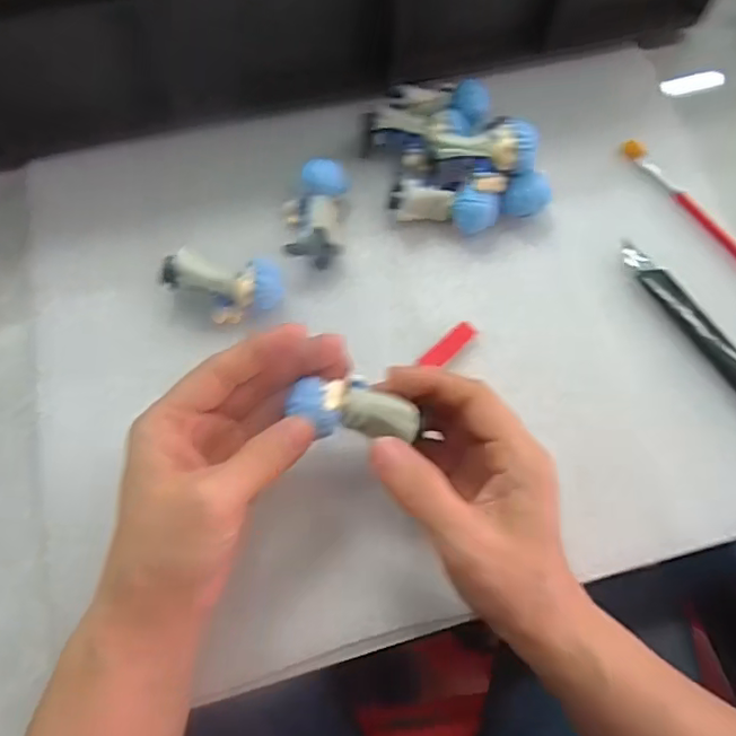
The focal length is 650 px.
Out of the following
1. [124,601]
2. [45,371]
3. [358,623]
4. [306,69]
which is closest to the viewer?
[124,601]

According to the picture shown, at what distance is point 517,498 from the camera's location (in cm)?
26.8

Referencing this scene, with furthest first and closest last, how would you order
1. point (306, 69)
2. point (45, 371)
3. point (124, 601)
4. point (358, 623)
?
point (306, 69) > point (45, 371) > point (358, 623) > point (124, 601)

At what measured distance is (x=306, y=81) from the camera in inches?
15.28

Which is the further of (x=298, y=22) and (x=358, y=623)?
(x=298, y=22)

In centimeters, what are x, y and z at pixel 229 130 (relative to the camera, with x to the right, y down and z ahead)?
(-8.5, -14.6, 39.1)

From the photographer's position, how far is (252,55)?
36.8cm

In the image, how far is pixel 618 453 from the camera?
0.340m

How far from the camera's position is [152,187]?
0.378 metres

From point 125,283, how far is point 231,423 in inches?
5.08

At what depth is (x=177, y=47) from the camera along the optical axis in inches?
13.75

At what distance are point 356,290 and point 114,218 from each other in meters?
0.146

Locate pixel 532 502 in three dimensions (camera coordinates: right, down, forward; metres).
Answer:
(0.067, 0.055, 0.267)

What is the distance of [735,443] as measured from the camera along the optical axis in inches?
13.39

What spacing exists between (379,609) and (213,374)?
138 mm

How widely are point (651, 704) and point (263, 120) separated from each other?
0.365 m

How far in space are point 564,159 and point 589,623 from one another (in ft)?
0.879

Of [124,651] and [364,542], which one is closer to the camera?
[124,651]

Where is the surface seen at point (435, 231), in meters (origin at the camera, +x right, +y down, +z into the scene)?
(0.040, -0.082, 0.384)

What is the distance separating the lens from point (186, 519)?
245 mm

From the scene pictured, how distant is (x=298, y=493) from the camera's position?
1.048 feet

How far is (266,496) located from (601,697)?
168 millimetres
